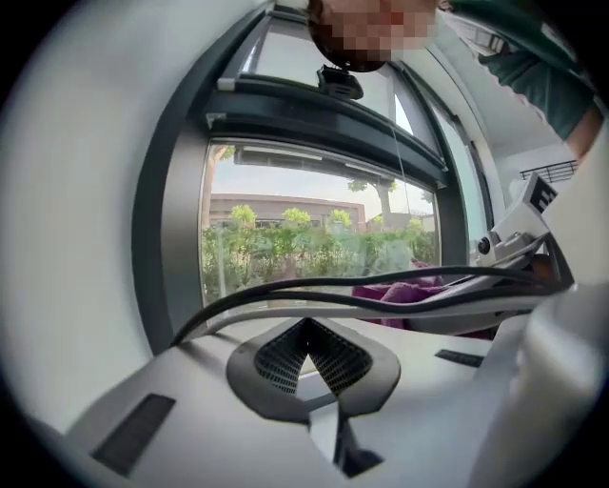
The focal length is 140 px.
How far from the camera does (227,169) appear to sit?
348 millimetres

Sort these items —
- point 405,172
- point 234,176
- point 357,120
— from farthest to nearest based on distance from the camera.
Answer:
point 405,172
point 357,120
point 234,176

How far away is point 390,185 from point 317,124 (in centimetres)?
40.5

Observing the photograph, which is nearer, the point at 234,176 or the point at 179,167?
the point at 179,167

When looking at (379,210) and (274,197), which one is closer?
(274,197)

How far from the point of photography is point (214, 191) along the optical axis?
12.92 inches

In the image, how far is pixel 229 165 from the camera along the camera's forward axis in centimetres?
35.0

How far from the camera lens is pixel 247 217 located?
353mm

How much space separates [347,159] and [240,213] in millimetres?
426

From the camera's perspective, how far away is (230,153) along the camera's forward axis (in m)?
0.353

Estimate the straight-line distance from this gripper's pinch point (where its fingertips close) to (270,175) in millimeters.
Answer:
390

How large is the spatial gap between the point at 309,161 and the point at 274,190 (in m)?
0.164

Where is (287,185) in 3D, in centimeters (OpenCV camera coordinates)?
(-5.3, -16.8, 40.5)

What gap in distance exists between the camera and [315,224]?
1.367 feet

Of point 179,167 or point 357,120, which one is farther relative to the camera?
point 357,120

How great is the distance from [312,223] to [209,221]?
0.277 m

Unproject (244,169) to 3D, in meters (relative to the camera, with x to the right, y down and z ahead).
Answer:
(-0.175, -0.208, 0.365)

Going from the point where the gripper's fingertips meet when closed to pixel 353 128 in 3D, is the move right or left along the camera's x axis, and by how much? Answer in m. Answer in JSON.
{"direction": "right", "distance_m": 0.177}

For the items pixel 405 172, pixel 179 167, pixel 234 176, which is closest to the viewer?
pixel 179 167

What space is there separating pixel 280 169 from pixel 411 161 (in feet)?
2.162

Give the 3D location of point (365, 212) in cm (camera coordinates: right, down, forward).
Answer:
(21.8, -11.0, 49.5)

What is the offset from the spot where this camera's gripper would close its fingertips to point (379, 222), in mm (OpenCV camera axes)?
(270, -129, 399)

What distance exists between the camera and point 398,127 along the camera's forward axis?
1.805ft

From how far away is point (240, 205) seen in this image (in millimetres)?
348

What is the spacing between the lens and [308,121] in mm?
388

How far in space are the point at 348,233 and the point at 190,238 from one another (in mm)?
444
